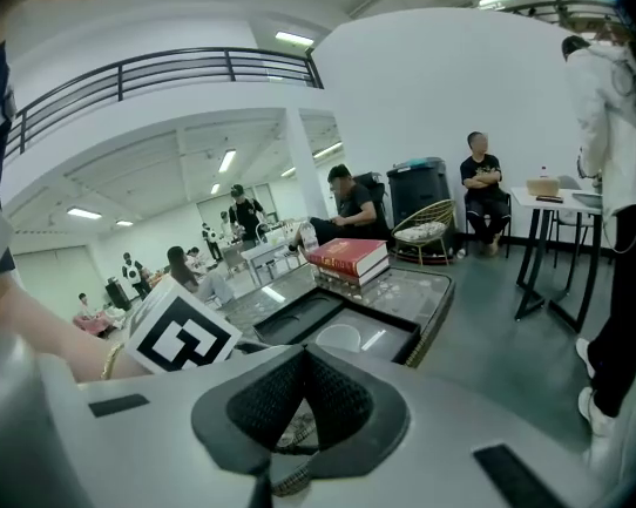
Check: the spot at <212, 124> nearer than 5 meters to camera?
yes
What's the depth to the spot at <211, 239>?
about 4.37 meters
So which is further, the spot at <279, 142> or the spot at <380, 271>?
the spot at <279, 142>
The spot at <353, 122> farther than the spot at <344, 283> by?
about 1.88 meters
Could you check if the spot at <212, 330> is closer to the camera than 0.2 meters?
yes
